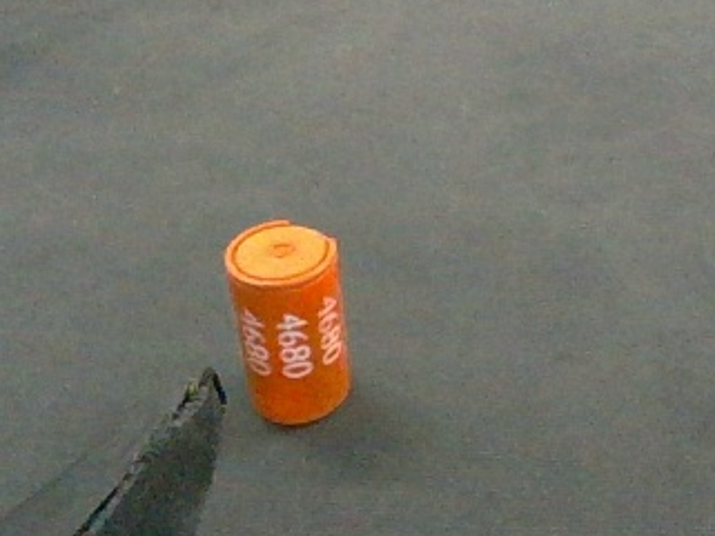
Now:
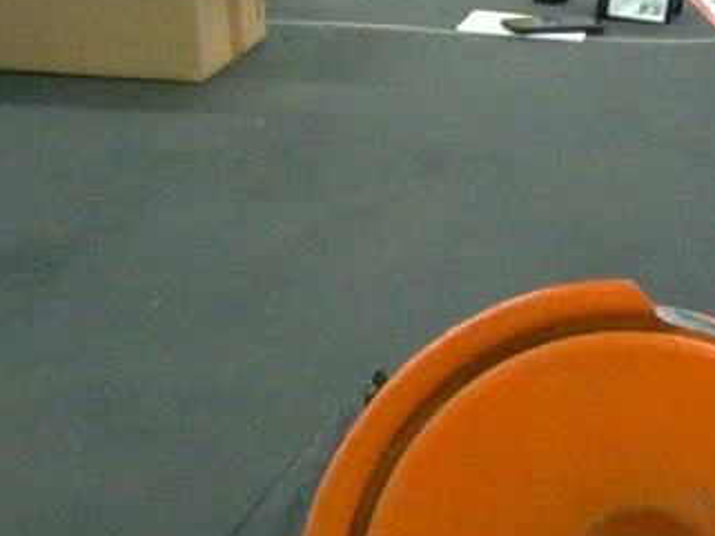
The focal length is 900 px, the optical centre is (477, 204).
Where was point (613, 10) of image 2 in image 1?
out of view
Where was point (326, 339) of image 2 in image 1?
[276, 114]
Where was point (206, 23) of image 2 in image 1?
out of view
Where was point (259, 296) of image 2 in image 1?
[215, 84]
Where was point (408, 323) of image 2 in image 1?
[354, 102]
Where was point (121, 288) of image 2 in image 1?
[85, 80]
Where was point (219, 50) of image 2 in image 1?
out of view
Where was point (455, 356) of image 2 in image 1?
moved
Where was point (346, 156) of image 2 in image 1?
out of view
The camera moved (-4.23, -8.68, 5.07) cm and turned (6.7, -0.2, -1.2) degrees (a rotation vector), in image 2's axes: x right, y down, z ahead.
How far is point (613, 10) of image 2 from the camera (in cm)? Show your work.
Same point in image 1: out of view, so can't triangulate
Depth ≈ 161.4 cm
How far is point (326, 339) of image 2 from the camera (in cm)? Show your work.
Same point in image 1: (276, 114)
Lens distortion: small
Without the rotation = (276, 114) rotated by (-6.7, 0.2, 1.2) degrees = (281, 215)
Disparity in y = 215 - 339 = -124 px
Pixels from centre = 215 - 204 = 11 px
Depth = (focal length × move down - pixels from centre × move ahead) / disparity = (900 × (-8.68) - 11 × 5.07) / (-124) = (-7812 - 55.77) / (-124) = -7867.77 / (-124) = 63.4 cm
